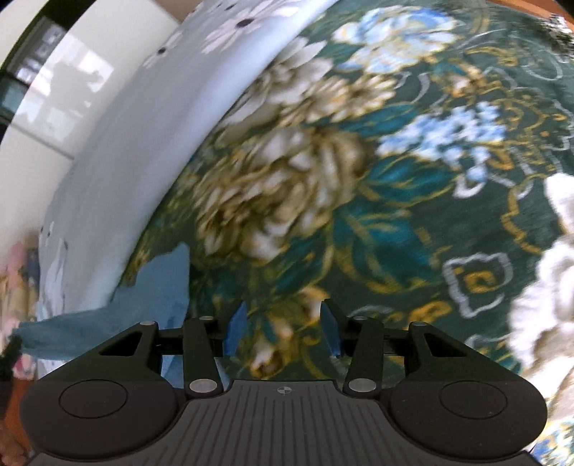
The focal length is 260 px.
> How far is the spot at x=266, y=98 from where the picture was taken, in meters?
around 0.355m
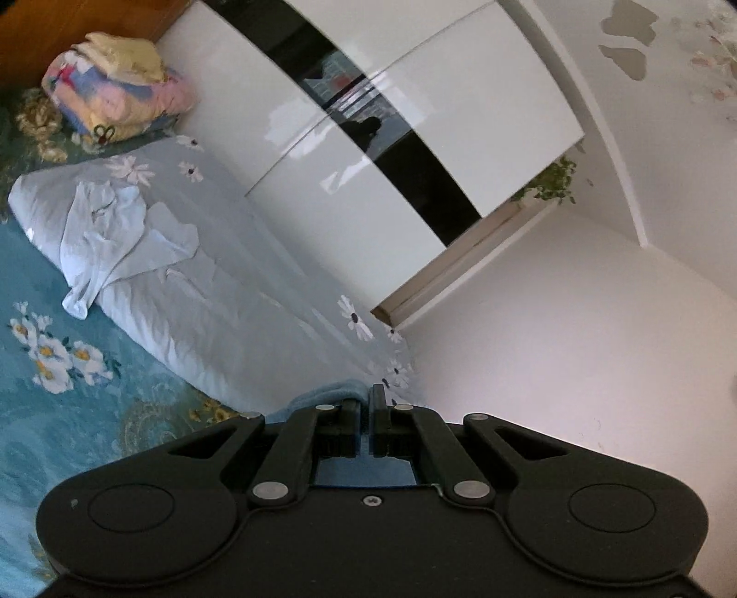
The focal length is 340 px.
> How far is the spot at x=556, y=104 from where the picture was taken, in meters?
around 1.616m
